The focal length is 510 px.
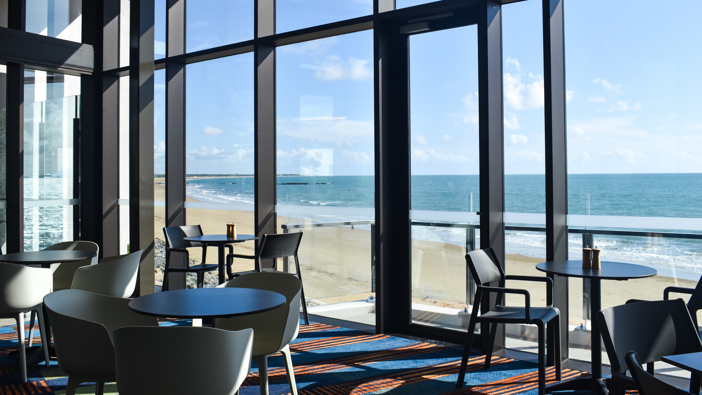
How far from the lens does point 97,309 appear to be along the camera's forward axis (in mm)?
2684

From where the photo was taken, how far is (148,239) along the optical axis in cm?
585

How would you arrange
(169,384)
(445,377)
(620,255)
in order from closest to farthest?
1. (169,384)
2. (445,377)
3. (620,255)

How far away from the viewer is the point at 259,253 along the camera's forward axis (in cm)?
452

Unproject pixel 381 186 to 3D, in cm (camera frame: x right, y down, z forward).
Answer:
(27, -10, 465)

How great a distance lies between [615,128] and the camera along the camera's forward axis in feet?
31.6

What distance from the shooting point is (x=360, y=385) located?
3346 mm

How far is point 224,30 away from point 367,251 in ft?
10.4

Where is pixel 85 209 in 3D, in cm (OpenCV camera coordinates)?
(-361, 17, 696)

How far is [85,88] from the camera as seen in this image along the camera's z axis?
6.94m

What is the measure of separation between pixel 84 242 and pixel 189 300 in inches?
116

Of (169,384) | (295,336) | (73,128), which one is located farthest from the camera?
(73,128)

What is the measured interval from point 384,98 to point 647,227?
2369 mm

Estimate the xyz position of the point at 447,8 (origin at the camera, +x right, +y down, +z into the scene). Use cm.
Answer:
(82, -159, 433)

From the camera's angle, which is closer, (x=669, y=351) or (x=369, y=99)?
(x=669, y=351)

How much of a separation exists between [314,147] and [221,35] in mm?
1875

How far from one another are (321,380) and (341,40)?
11.9 feet

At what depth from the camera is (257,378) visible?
11.3 feet

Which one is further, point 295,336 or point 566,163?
point 566,163

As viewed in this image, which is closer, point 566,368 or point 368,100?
point 566,368

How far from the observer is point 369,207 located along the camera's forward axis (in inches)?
196

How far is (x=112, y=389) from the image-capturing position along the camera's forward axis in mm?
3264

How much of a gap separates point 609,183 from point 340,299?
2017 centimetres
